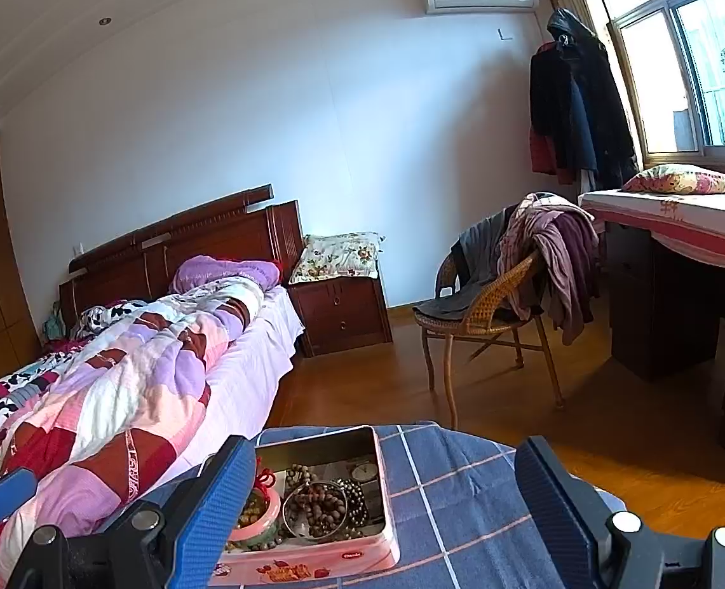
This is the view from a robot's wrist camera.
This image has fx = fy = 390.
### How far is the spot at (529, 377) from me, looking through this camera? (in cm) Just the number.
154.1

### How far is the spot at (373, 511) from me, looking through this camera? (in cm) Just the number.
32.8

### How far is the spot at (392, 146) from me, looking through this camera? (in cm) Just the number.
237.6

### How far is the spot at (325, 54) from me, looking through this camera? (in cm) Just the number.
225.6

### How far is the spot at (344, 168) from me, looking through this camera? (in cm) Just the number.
240.8

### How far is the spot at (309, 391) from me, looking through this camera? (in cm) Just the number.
191.1

